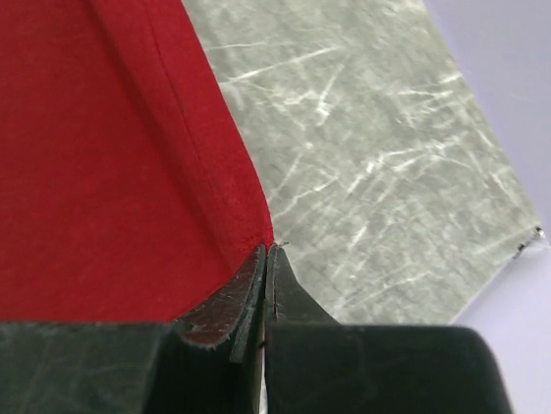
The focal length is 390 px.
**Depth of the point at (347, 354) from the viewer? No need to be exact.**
It's about 3 centimeters away.

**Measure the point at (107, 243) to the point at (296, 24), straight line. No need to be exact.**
Best guess: 20 centimeters.

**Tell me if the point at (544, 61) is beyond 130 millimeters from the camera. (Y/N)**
Y

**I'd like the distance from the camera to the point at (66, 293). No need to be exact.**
I'd say 22 centimeters.

